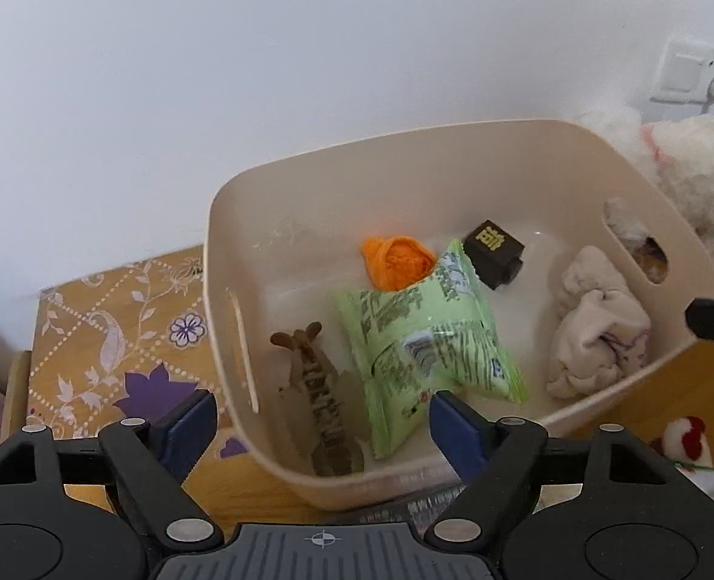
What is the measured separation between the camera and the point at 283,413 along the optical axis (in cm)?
28.5

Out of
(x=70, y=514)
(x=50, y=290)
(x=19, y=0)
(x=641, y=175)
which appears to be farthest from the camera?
(x=50, y=290)

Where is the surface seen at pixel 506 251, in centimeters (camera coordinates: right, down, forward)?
(11.9, -3.1, 34.5)

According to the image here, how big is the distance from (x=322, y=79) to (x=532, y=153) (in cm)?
17.0

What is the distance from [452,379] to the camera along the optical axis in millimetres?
262

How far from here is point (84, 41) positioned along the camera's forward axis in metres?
0.216

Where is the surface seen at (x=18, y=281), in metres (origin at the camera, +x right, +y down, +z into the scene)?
(-0.317, -0.009, 0.338)

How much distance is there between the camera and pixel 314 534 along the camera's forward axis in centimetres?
6.1

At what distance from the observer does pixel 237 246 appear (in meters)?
0.287

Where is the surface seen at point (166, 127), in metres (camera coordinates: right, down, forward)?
(-0.136, -0.119, 0.292)

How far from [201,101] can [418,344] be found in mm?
220

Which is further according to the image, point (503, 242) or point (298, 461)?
point (503, 242)

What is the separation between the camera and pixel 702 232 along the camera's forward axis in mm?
318

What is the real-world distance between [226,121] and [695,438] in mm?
398

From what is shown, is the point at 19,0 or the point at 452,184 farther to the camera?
the point at 452,184

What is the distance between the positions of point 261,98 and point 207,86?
40 mm

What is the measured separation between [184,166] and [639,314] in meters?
0.349

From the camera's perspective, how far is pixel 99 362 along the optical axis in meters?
0.315

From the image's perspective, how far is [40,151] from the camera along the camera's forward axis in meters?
0.262

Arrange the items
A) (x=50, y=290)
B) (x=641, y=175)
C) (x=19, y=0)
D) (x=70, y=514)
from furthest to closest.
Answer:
(x=50, y=290)
(x=641, y=175)
(x=19, y=0)
(x=70, y=514)

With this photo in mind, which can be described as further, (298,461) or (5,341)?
(5,341)

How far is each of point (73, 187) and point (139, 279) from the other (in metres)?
0.103

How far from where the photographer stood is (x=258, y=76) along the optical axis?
0.935 ft
